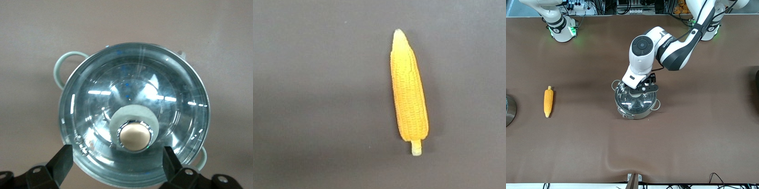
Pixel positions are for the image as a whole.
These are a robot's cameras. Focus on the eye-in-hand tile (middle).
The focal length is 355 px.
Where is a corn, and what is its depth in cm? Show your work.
Pixel: (410, 94)
Opposite edges: (397, 29), (418, 155)
Apparent span = sqrt((418 - 397)^2 + (155 - 29)^2) = 128 px
True span: about 20.9 cm
Depth = focal length * true span / apparent span = 355 * 20.9 / 128 = 58.0 cm
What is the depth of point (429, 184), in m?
0.632
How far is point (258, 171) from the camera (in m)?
0.628
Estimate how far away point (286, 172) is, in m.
0.629
